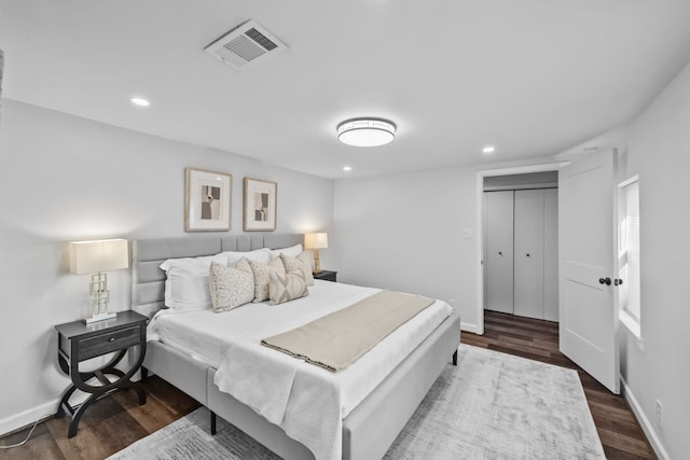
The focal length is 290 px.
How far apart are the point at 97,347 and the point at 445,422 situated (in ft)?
8.55

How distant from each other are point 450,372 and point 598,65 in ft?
8.76

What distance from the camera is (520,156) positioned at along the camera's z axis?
137 inches

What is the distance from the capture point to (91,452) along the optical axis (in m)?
1.86

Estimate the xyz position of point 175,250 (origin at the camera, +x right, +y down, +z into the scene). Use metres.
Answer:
(-1.66, 0.20, 2.86)

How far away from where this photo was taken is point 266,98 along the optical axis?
1.97 metres

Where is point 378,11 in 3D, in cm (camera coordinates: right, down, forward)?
(14, -88, 118)

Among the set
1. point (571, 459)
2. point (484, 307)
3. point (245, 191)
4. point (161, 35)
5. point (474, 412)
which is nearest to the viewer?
point (161, 35)

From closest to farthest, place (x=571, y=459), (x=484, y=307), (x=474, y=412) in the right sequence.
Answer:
(x=571, y=459) < (x=474, y=412) < (x=484, y=307)

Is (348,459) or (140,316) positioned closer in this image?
(348,459)

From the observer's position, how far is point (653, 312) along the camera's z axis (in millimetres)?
1925

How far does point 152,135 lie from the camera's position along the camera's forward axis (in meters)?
2.78

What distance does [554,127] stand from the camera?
2496mm

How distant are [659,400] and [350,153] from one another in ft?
10.3

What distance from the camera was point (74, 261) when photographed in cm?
214

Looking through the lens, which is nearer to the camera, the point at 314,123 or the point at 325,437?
the point at 325,437

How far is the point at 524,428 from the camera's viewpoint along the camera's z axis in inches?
82.4

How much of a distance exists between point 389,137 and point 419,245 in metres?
2.30

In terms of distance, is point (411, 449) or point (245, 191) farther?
point (245, 191)

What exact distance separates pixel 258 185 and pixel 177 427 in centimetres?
261

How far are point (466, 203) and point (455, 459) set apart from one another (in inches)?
116

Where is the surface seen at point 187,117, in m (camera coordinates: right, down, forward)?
(-1.26, -0.89, 2.32)

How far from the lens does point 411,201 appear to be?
14.5ft
